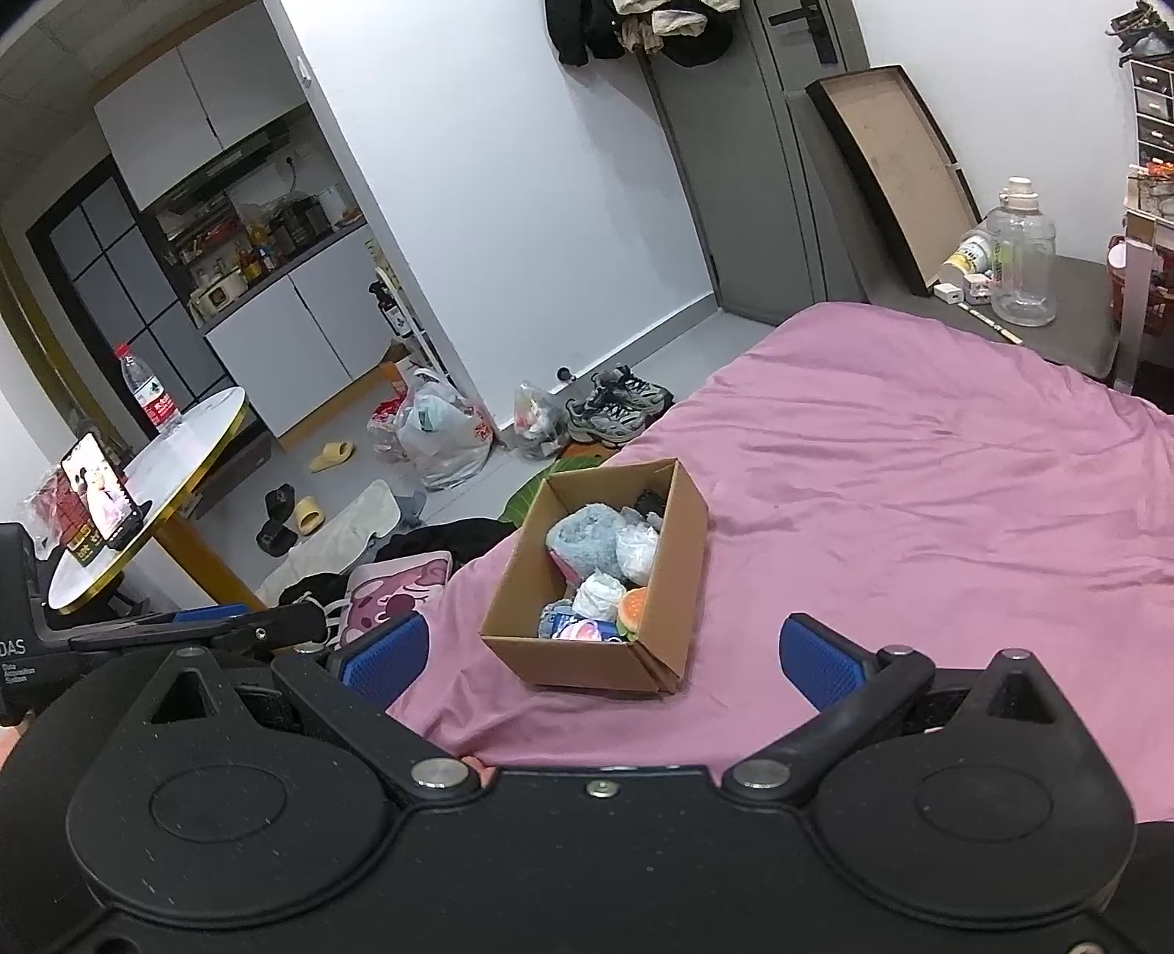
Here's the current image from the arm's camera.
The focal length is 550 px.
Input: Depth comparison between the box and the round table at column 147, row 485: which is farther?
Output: the round table
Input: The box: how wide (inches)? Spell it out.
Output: seven inches
